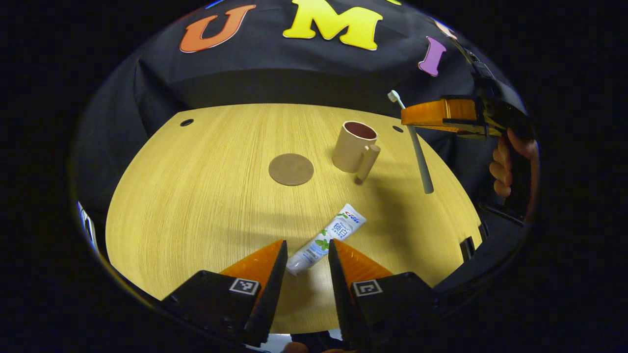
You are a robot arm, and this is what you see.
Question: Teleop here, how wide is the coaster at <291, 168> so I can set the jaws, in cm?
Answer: About 10.0 centimeters.

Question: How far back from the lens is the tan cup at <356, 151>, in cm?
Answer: About 32.2 centimeters.

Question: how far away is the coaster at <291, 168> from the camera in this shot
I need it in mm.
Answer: About 352 millimeters.

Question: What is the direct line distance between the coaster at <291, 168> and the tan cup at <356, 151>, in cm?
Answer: About 15.1 centimeters.

